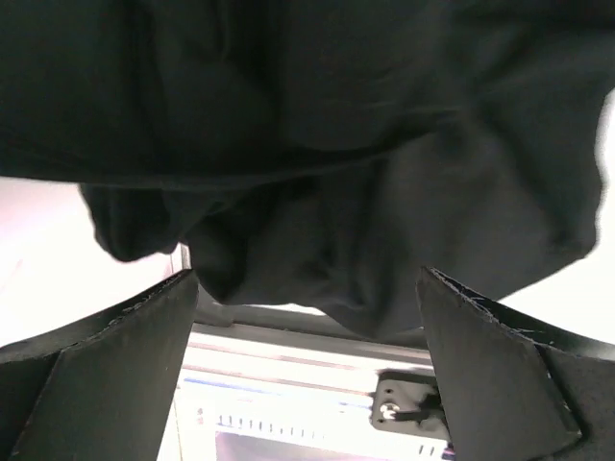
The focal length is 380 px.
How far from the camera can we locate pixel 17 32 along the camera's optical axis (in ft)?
0.513

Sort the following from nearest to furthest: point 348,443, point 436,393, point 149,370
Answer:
point 149,370 < point 436,393 < point 348,443

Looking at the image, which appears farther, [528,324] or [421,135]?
[421,135]

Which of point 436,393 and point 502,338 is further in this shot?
point 436,393

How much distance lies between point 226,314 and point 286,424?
0.137 m

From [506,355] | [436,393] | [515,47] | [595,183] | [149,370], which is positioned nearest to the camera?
[506,355]

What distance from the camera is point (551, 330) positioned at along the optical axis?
0.086m

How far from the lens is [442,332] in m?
0.121

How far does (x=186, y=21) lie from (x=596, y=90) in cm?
17.1

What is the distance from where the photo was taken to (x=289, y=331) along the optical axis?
0.344 meters

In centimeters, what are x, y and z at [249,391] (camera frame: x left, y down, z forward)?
(6.0, 15.4, 36.3)

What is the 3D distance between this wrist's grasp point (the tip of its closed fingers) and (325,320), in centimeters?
19.2

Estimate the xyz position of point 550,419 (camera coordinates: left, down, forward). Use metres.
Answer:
(-0.044, 0.034, 0.068)

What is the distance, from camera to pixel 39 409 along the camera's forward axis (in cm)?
6.3

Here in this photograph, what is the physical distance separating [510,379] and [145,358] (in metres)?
0.091

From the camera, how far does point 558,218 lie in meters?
0.182

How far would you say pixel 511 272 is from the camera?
0.204 metres

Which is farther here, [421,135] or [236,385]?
[236,385]

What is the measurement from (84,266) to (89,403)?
195 millimetres

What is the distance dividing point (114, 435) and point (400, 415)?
31.5cm

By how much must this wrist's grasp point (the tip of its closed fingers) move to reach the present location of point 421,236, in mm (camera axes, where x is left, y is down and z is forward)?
(-60, -16, 48)

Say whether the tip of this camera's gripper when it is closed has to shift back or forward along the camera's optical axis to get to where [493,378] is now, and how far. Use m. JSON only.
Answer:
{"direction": "back", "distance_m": 0.061}

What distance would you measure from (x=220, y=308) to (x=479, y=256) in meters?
0.232

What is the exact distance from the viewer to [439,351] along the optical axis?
0.408 ft

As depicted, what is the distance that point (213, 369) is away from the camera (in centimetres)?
35.5

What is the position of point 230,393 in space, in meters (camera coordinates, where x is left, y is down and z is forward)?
(0.079, 0.157, 0.368)

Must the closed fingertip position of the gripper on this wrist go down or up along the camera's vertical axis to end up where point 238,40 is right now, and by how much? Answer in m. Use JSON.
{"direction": "up", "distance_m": 0.098}
